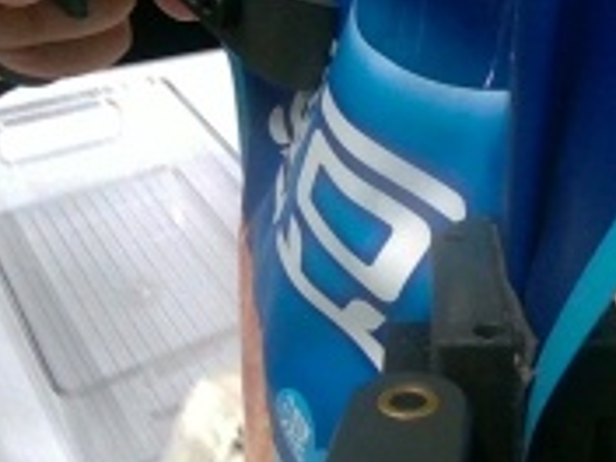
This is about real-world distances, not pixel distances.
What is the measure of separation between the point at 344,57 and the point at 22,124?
0.584 meters

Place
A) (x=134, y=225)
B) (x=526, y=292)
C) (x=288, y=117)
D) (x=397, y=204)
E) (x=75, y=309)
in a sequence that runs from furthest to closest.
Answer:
(x=134, y=225), (x=75, y=309), (x=288, y=117), (x=397, y=204), (x=526, y=292)

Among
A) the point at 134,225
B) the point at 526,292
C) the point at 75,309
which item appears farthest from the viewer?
the point at 134,225

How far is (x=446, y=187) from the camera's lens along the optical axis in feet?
0.371

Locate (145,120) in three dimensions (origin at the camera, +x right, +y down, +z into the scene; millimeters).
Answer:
(-134, -93, 678)

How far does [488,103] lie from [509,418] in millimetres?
47

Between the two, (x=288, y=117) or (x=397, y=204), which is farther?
(x=288, y=117)

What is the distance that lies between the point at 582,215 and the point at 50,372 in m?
0.432

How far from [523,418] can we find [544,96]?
0.112 feet

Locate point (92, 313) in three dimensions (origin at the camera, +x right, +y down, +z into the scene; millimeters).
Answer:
(-131, 52, 500)

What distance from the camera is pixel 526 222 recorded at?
0.273 ft

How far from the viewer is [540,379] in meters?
0.078

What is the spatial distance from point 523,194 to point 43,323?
1.486ft

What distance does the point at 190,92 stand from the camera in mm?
719

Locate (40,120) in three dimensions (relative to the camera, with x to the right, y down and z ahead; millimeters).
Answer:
(-216, -91, 671)

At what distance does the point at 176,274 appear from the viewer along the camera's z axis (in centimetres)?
52.8

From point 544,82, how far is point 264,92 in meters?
0.106

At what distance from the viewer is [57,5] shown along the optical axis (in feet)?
0.667

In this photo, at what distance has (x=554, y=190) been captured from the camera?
3.07 inches

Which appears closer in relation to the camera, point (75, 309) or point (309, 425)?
point (309, 425)

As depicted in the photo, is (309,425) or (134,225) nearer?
(309,425)

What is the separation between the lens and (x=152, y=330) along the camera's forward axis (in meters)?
0.488

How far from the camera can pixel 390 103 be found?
11.9 centimetres
